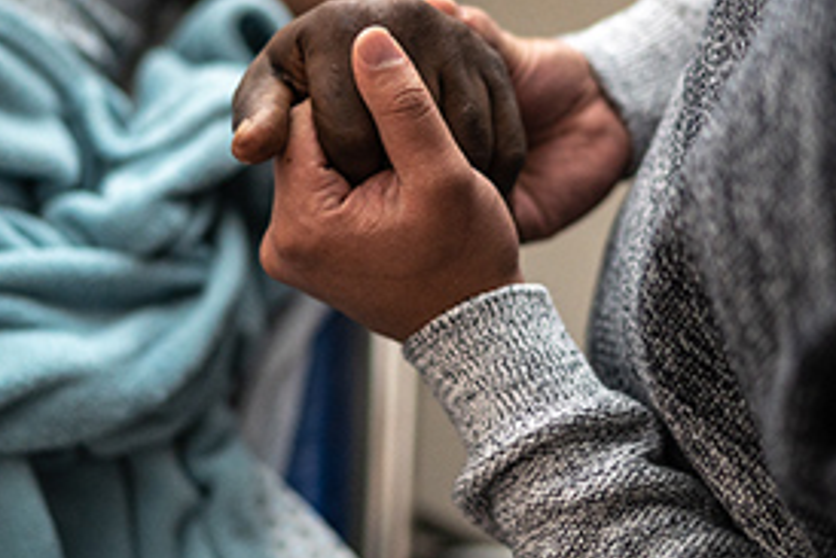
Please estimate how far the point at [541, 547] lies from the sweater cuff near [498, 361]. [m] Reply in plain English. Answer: The real-world distance between the point at [541, 547] and the sweater cuff near [498, 361] is approximately 0.088 meters.
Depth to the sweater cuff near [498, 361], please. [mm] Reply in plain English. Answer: The z-distance from the camera to the sweater cuff near [498, 361] is 699 millimeters.
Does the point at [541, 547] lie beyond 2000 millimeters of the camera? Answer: no
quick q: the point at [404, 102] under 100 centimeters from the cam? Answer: yes
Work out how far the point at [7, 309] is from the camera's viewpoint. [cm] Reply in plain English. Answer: From where the picture was taken, the point at [7, 309] is about 87.2 centimeters away.
